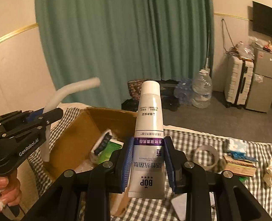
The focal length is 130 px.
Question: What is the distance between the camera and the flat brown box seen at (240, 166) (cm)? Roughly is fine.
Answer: 23 cm.

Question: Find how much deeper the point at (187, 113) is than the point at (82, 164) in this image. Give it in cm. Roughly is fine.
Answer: 100 cm.

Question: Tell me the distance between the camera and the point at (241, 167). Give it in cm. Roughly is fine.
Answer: 23 cm.

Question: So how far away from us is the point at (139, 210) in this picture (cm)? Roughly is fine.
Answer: 26 cm.

